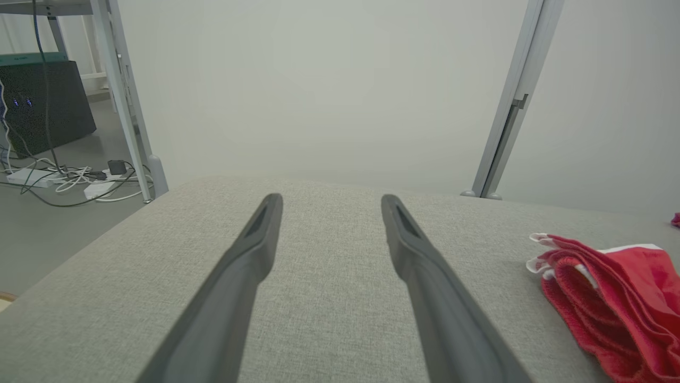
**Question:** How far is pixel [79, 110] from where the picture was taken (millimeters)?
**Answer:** 1509 mm

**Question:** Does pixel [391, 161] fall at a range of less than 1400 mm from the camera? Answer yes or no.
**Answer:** Yes

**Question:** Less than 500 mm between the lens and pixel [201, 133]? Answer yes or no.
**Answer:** No

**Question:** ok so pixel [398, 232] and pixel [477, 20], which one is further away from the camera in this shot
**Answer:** Pixel [477, 20]

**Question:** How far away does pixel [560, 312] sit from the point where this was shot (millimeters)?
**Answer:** 218 mm

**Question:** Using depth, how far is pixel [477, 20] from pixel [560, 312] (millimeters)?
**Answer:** 576 mm

